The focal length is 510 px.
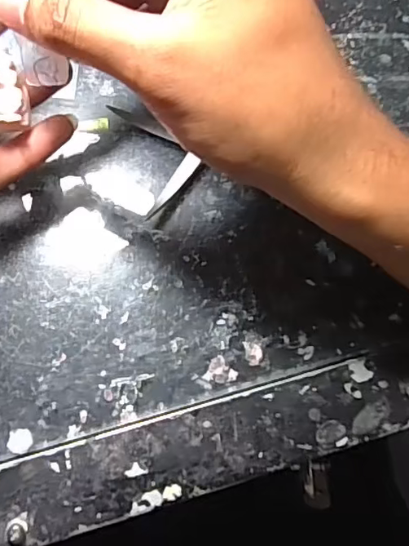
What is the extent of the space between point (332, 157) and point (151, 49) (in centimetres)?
6.5

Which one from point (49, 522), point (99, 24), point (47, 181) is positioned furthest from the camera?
point (47, 181)

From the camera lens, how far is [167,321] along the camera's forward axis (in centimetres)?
23.4

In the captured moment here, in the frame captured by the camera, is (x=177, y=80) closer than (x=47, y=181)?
Yes

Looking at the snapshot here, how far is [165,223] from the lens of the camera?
0.244 meters

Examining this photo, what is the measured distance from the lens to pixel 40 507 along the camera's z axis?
8.42 inches

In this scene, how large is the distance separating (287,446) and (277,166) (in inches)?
5.00

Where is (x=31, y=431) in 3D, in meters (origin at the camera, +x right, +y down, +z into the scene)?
(-0.072, 0.064, 0.217)

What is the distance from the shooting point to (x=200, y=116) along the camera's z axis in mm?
149

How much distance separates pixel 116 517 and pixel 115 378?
0.052 m

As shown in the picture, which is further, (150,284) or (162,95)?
(150,284)

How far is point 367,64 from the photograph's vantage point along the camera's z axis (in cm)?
27.6

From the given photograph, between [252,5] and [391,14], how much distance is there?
189 millimetres

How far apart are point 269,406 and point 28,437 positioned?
10.2 centimetres

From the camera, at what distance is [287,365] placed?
23.9cm

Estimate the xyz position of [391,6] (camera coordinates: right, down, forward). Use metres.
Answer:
(0.109, -0.156, 0.288)

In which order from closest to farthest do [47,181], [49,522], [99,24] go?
1. [99,24]
2. [49,522]
3. [47,181]

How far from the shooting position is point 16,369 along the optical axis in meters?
0.221

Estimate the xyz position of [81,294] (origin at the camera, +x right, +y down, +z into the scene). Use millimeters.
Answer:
(-56, 9, 231)

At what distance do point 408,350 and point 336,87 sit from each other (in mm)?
140

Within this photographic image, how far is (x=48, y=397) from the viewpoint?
0.221 metres

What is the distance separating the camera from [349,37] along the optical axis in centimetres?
27.9

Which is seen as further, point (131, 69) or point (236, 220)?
point (236, 220)
